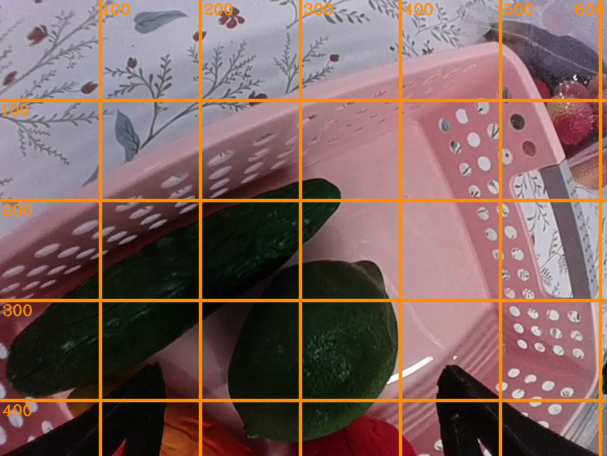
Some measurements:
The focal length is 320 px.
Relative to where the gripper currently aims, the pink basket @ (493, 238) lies 12.0 cm to the right and 0.2 cm up.
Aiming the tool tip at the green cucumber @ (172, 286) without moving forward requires 4.8 cm to the left and 1.8 cm up.
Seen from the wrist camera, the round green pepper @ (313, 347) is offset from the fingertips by 0.4 cm to the right.
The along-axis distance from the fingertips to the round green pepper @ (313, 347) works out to 1.2 cm.
